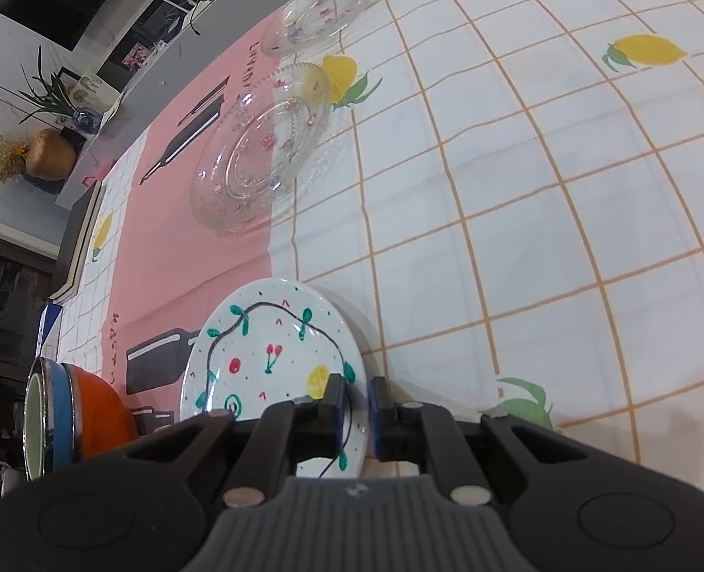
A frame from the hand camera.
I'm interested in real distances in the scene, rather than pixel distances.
Distance of the spot at (x=461, y=54) relative to the spot at (x=390, y=420)?
About 21.2 cm
How big is the depth gap between the spot at (x=113, y=12) and the spot at (x=291, y=377)?
About 99.4 cm
depth check: the spot at (x=461, y=54) vs the spot at (x=285, y=99), which is farther
The spot at (x=285, y=99)
